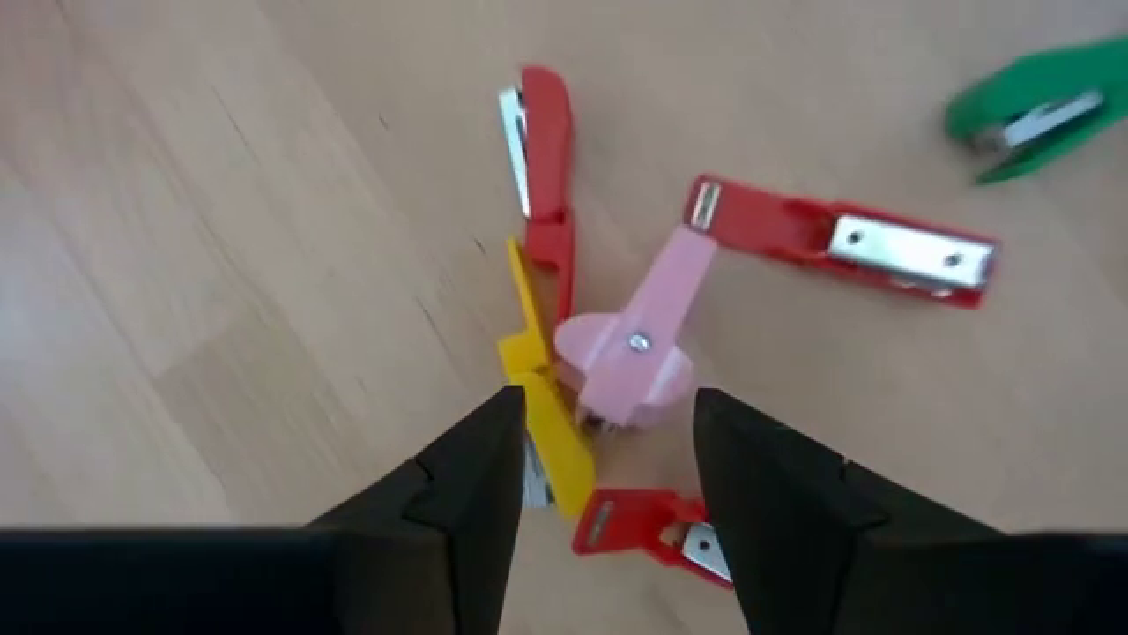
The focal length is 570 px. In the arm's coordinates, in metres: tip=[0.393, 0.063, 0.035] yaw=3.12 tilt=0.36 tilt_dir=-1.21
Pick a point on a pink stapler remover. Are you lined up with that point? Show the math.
Pink stapler remover: pixel (633, 350)
Spot straight below the gripper: (618, 407)
Error right in the picture ≈ 0.004 m
Error up in the picture ≈ 0.011 m
Picture right, in the arm's axes = (cos(yaw), sin(yaw)) = (cos(3.12), sin(3.12)) = (-1.000, 0.022)
Picture up, in the arm's axes = (-sin(yaw), cos(yaw)) = (-0.022, -1.000)
Move = error right × picture right + error up × picture up = 0.004 × (-1.000, 0.022) + 0.011 × (-0.022, -1.000) = (-0.004, -0.011) m
New position = tip + move = (0.393, 0.063) + (-0.004, -0.011) = (0.389, 0.052) m
Length of the move = √((-0.004)² + (-0.011)²) = 0.012 m
Lined up (within 0.02 m)? 0.012 < 0.02, so yes
